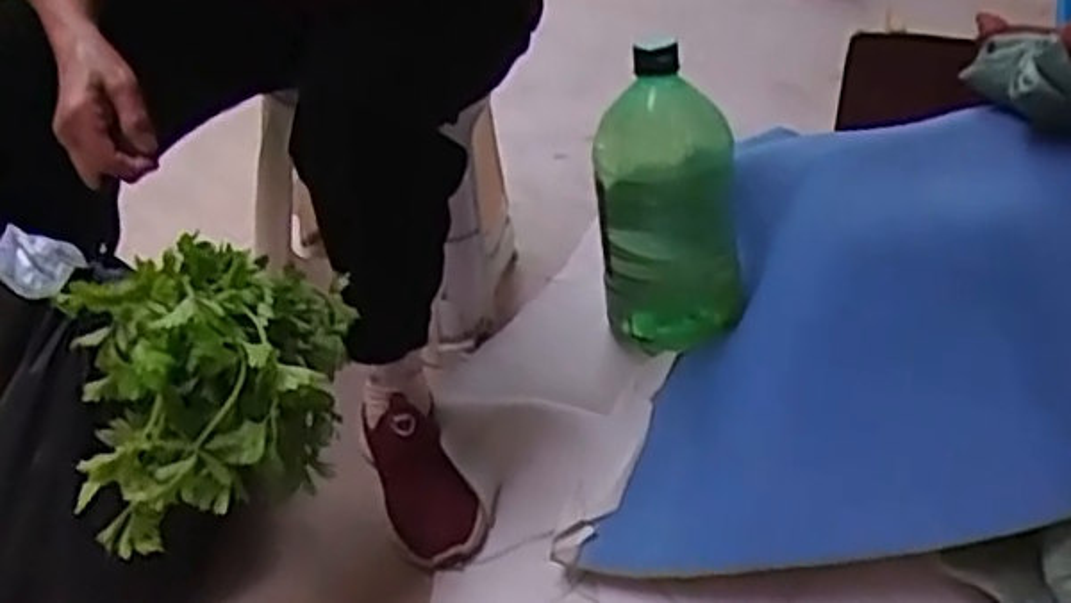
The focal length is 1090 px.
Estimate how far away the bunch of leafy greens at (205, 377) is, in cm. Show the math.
Opposite edges: (161, 254), (161, 552)
Actual size ≈ 21.6 cm
Size in the image = 552 - 254 = 298 px
Distance = focal length * actual size / size in the image = 1090 * 21.6 / 298 = 79.0 cm
